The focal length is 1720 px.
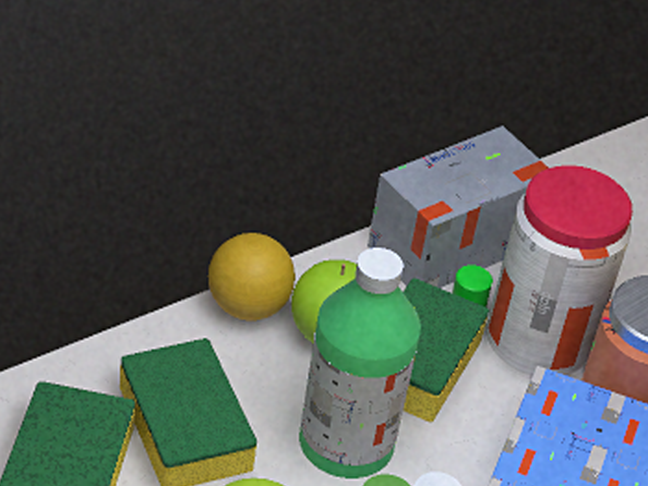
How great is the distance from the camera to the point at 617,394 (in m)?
1.233

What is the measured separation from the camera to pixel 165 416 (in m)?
1.203

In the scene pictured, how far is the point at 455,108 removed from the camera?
6.504ft

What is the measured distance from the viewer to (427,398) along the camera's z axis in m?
1.255

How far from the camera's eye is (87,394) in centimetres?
121.4

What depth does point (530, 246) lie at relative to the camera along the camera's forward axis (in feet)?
4.065

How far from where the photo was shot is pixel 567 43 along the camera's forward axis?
2032mm

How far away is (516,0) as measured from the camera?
1.921 metres

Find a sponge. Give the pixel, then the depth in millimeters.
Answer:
(187, 414), 1207 millimeters
